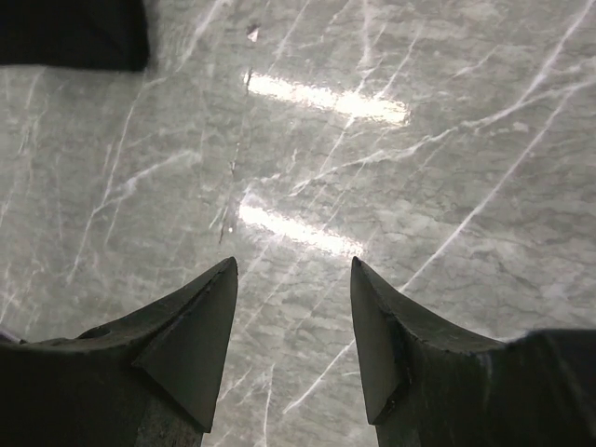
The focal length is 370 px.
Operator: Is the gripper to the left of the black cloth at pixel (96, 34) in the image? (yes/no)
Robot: no
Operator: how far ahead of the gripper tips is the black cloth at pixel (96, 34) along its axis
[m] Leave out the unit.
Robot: 0.253
